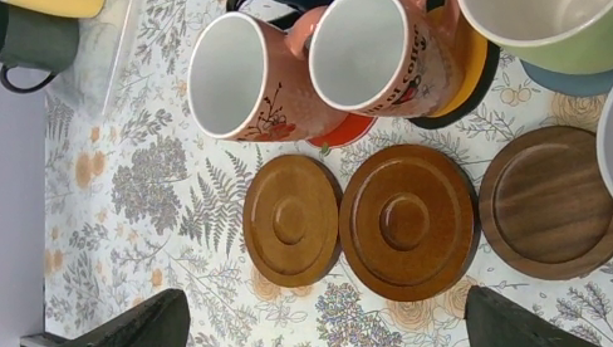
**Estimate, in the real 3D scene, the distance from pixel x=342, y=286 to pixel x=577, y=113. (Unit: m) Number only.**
0.21

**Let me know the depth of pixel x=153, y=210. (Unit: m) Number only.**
0.60

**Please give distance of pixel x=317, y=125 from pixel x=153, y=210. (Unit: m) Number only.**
0.28

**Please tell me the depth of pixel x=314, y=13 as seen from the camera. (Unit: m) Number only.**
0.34

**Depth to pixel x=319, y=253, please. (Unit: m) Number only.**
0.43

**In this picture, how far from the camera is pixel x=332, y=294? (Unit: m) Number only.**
0.43

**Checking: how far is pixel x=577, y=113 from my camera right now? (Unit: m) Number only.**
0.31

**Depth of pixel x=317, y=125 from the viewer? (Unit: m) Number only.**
0.39

